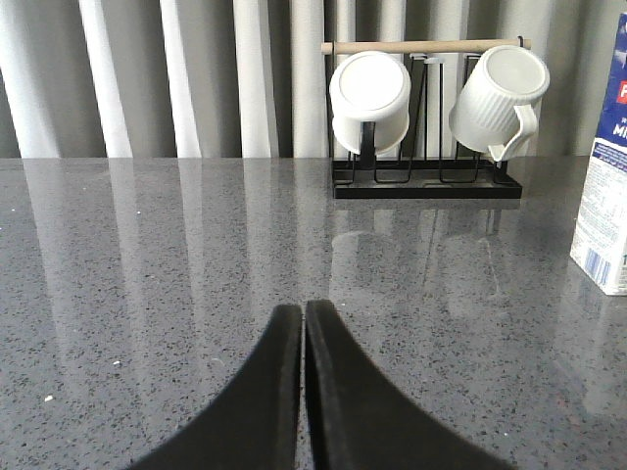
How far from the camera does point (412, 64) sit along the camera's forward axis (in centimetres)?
61.0

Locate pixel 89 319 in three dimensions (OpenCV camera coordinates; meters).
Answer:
(-0.165, 0.078, 0.355)

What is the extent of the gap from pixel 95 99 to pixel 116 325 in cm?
55.9

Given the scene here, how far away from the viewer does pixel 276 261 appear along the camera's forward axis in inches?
17.00

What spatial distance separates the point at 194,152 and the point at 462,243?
481 millimetres

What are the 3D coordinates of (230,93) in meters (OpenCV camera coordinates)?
(-0.134, -0.192, 0.771)

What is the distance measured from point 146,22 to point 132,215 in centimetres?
35.6

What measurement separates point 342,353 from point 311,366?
10mm

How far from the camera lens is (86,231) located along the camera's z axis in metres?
0.51

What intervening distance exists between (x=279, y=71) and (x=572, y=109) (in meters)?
0.46

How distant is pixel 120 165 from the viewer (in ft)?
2.45

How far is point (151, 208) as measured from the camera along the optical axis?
568mm

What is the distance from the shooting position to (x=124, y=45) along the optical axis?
731mm

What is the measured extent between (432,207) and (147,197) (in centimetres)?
35.0

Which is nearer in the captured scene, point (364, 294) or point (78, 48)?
point (364, 294)

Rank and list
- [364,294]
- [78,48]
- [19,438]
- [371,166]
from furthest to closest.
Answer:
[78,48] → [371,166] → [364,294] → [19,438]

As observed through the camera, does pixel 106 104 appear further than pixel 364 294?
Yes

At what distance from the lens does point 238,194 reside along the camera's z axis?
611 millimetres

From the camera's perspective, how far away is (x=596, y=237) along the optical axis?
387 millimetres

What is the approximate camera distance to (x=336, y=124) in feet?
1.85

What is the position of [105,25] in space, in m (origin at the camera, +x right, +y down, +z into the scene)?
(-0.306, -0.274, 0.709)

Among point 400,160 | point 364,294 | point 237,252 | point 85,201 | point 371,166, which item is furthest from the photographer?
point 400,160
